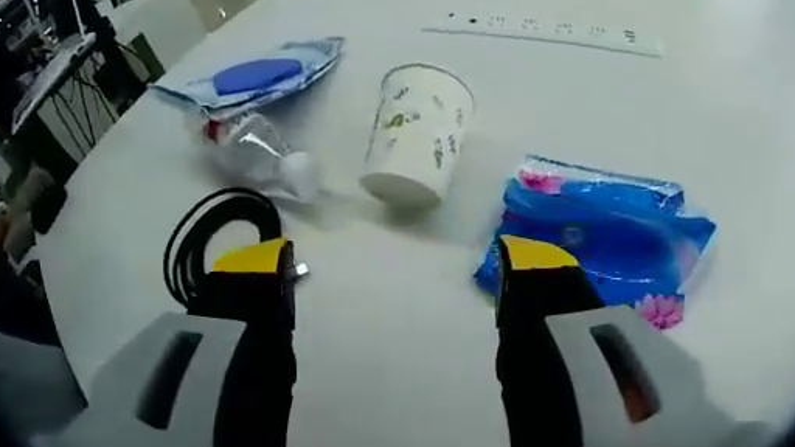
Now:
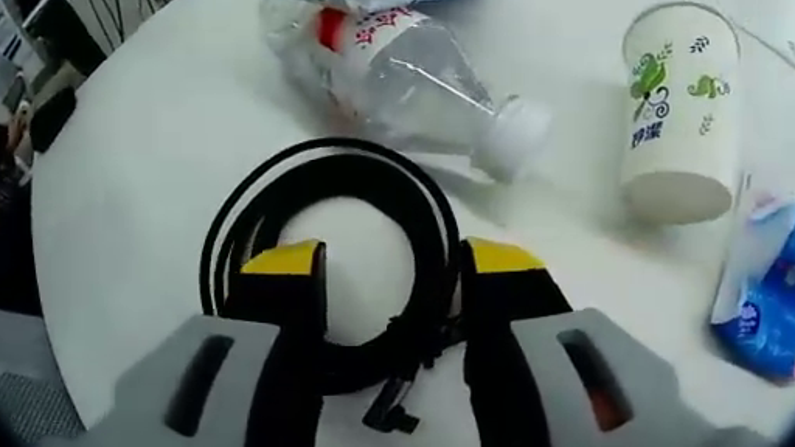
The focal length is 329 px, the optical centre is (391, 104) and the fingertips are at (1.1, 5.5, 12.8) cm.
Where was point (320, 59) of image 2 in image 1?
[217, 146]
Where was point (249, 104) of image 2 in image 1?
[181, 179]
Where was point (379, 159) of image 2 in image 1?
[248, 196]
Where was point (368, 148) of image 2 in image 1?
[242, 191]
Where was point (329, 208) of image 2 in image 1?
[227, 227]
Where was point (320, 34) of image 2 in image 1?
[210, 134]
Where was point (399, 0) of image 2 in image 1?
[242, 109]
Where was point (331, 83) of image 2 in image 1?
[222, 157]
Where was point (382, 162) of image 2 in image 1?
[249, 198]
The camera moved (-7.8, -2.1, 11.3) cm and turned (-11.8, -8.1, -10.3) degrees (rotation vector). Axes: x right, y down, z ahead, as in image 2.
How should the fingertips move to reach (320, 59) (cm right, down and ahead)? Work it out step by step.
In image 1: (217, 146)
Lens distortion: too large to triangulate
Depth ≈ 13.7 cm
Right of the camera = (x - centre x) · depth / focal length = (320 - 391) · 13.7 / 329 = -3.0 cm
Down from the camera = (y - centre y) · depth / focal length = (59 - 104) · 13.7 / 329 = -1.9 cm
From the fingertips = (right, down, depth) - fingertips = (-3.0, -1.9, 13.7) - (1.1, 5.5, 12.8) = (-4.1, -7.4, 0.9) cm
Would the fingertips close on that exact spot? no
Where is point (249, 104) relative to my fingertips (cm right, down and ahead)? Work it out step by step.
In image 1: (181, 179)
Lens distortion: too large to triangulate
Depth ≈ 18.8 cm
Right of the camera ≈ -8.7 cm
Down from the camera ≈ 0.0 cm
From the fingertips = (right, down, depth) - fingertips = (-8.7, 0.0, 18.8) - (1.1, 5.5, 12.8) = (-9.8, -5.5, 6.0) cm
Would the fingertips close on that exact spot? no
